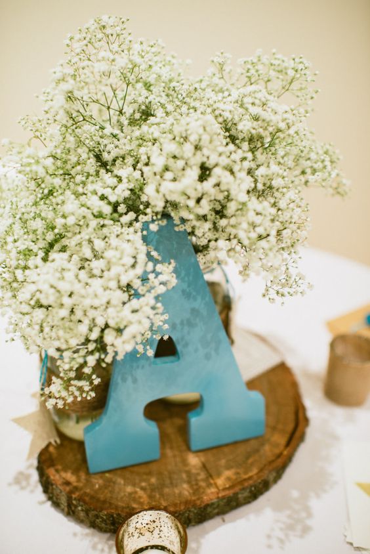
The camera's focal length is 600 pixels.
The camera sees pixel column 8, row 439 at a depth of 71 cm.
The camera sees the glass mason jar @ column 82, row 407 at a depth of 65 cm.
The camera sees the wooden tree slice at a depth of 67 cm.
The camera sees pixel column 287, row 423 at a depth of 73 cm.
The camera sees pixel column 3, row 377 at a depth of 79 cm.
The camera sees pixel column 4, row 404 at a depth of 75 cm.
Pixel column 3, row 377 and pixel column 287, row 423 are 37 cm apart.
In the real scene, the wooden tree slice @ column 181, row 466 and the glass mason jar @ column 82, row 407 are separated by 13 cm, point to point.
